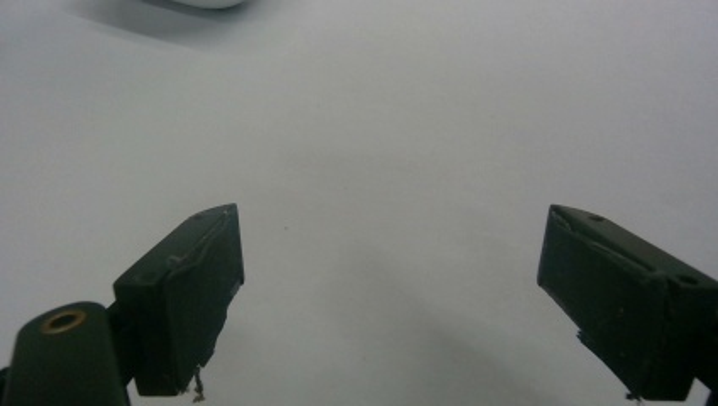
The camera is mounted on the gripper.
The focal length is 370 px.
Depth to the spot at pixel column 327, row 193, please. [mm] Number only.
169
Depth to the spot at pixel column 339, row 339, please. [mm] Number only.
133
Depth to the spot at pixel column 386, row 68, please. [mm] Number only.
222
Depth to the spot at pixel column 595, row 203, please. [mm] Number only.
172
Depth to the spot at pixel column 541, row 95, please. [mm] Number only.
213
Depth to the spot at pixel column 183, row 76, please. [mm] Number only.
211
